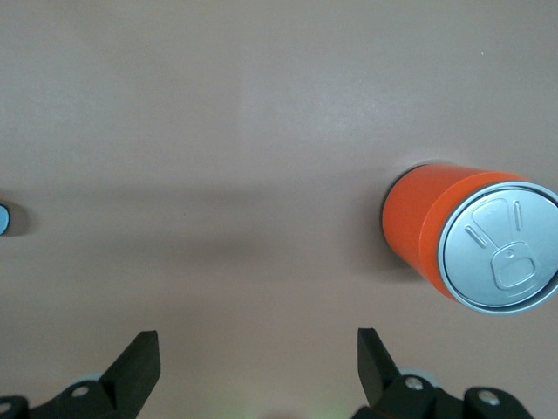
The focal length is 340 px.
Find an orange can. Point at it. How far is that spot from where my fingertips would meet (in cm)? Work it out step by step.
Where the fingertips would meet: at (258, 333), depth ≈ 16.4 cm
Orange can: at (475, 230), depth ≈ 39.5 cm
Forward = object depth - fingertip depth = 39.5 - 16.4 = 23.1 cm
Right of the fingertips ≈ 24.0 cm
Down from the fingertips ≈ -3.6 cm
Distance = sqrt(forward^2 + right^2 + down^2) = sqrt(23.1^2 + 24.0^2 + (-3.6)^2) = 33.5 cm
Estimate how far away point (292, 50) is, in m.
0.544
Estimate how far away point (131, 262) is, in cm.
62.2
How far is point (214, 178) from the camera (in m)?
0.589
